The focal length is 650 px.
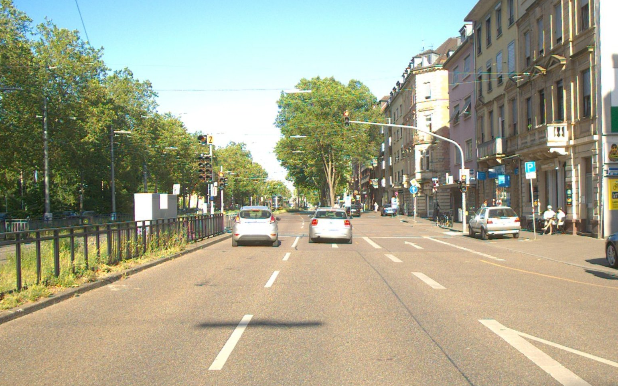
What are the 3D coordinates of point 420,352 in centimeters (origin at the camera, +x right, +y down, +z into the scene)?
(118, 161, 675)

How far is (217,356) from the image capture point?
6764 millimetres

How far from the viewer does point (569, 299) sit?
1075 cm

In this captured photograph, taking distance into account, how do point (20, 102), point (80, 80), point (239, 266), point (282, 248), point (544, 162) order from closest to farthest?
point (239, 266) < point (282, 248) < point (544, 162) < point (20, 102) < point (80, 80)

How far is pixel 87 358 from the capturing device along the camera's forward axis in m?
6.63

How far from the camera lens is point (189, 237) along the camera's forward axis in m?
22.8

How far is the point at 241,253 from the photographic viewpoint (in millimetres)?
20465

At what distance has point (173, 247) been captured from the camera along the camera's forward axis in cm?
1959

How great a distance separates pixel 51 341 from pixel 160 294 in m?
3.79

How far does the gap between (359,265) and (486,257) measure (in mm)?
5421

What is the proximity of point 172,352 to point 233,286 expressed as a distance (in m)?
5.46

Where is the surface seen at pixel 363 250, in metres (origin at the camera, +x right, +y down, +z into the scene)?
(1.85, 1.88, 21.97)

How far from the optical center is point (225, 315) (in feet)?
29.5

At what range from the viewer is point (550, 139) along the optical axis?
29362mm

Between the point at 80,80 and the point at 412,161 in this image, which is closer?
the point at 80,80

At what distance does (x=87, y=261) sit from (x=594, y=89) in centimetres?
2186

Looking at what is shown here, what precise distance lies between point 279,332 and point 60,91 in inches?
2295

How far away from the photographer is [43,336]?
308 inches

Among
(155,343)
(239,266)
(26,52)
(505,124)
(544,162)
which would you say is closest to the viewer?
(155,343)

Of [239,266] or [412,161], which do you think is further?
[412,161]

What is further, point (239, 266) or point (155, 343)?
point (239, 266)

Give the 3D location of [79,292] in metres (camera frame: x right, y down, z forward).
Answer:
(-3.79, 1.57, 10.89)

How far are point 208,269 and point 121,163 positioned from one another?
64674mm
